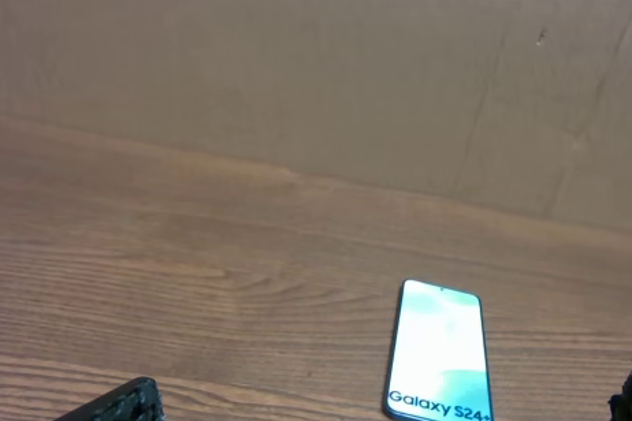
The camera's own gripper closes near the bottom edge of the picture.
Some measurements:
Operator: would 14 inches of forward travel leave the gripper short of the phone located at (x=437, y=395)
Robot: no
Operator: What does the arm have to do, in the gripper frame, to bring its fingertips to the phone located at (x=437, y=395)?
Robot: Go 4.0 centimetres right, 15.3 centimetres down and 15.5 centimetres forward.
